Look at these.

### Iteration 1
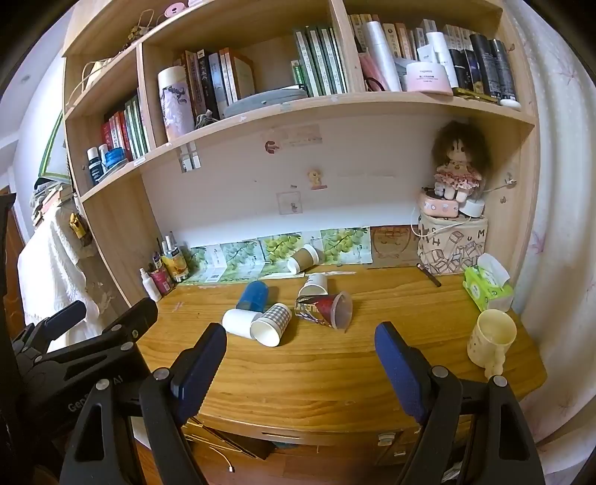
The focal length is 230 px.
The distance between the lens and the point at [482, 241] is 19.1 in.

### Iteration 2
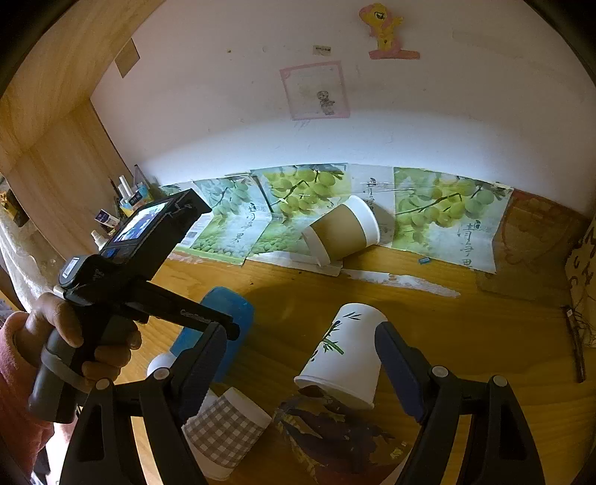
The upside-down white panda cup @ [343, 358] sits 6.4 in from the camera.
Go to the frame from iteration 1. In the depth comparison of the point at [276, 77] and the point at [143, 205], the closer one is the point at [276, 77].
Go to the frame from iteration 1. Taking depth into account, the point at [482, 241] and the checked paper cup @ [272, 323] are 23.0 in apart.
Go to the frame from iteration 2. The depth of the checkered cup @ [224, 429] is 5.8 in.
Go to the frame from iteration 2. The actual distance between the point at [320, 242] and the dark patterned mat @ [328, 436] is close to 7.8 in.
